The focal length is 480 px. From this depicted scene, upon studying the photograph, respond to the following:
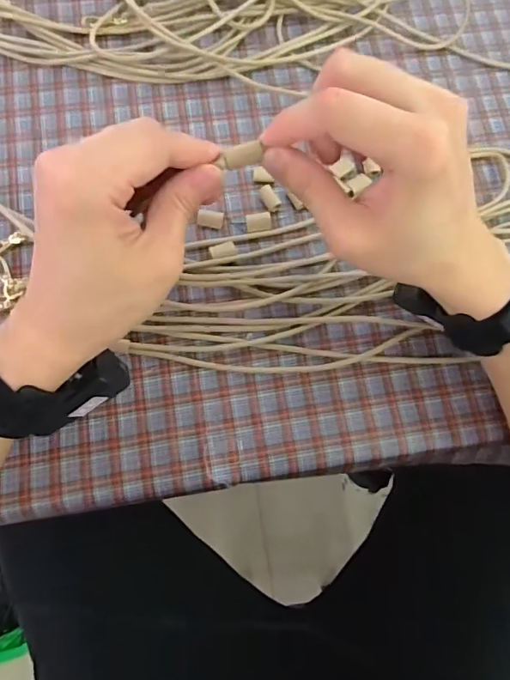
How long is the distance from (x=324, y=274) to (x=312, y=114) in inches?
6.63

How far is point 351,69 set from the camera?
0.230 metres

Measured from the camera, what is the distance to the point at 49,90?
0.414 m

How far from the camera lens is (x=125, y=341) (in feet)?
1.144

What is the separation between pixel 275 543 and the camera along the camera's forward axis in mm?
1043

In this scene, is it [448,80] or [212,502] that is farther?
[212,502]

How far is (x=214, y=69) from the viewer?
41.9 cm

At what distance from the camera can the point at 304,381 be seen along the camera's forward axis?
1.170ft

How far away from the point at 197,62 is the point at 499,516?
0.508 meters

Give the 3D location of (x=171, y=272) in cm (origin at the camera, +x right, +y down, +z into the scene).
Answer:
(-4.4, -3.5, 24.8)

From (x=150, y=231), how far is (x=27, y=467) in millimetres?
198

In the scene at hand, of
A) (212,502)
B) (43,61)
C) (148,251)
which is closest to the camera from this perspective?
(148,251)

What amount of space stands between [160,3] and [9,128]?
183 mm

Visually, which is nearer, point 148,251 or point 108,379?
point 148,251

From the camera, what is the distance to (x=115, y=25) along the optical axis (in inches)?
16.80

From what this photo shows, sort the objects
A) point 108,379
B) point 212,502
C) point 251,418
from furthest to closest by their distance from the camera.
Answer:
point 212,502
point 251,418
point 108,379

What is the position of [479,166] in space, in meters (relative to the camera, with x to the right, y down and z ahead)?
(0.195, -0.150, 0.415)

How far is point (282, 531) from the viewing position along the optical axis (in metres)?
1.051

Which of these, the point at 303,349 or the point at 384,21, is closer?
the point at 303,349

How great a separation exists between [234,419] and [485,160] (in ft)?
1.015

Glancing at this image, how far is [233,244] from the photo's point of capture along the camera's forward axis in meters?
0.378

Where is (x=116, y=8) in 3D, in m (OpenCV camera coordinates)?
(-0.126, -0.301, 0.433)

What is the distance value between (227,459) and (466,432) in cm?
17.6
